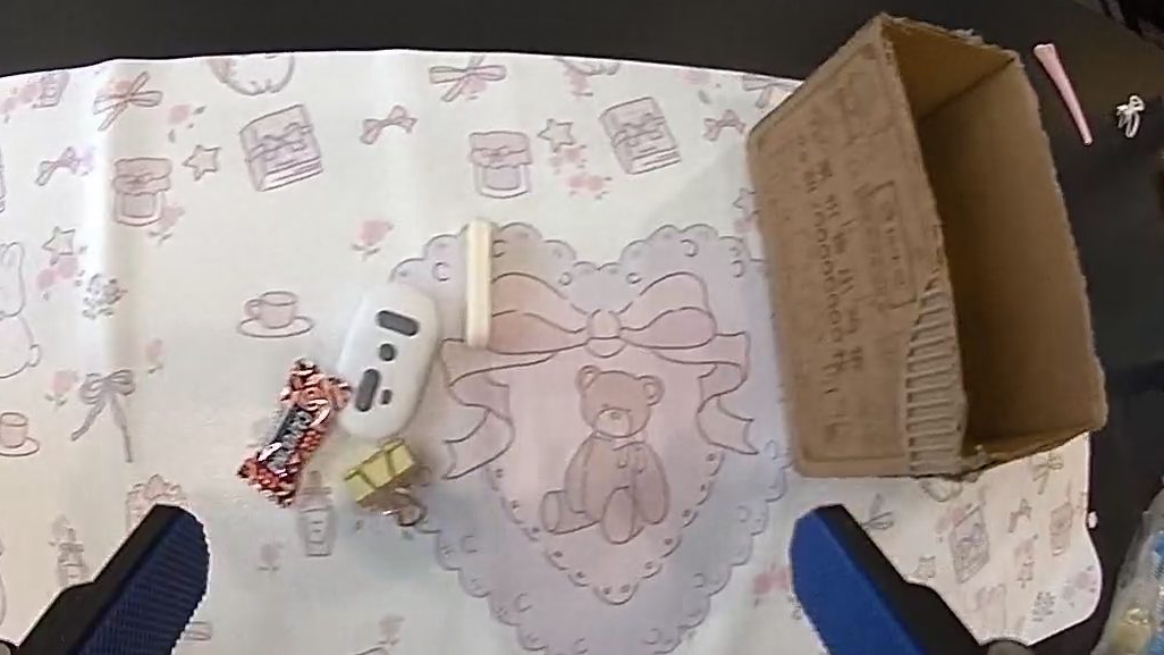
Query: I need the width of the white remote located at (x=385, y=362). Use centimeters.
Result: Best guess: 3.9 cm.
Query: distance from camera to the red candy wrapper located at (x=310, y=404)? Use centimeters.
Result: 30.0 cm, roughly.
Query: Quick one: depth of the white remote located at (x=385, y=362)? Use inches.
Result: Roughly 12.2 in from the viewpoint.
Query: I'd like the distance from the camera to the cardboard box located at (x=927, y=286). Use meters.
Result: 0.238 m from the camera.
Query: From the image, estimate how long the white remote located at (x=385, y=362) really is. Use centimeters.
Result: Roughly 7.1 cm.
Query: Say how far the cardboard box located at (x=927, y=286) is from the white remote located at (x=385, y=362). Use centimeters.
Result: Somewhere around 23.2 cm.
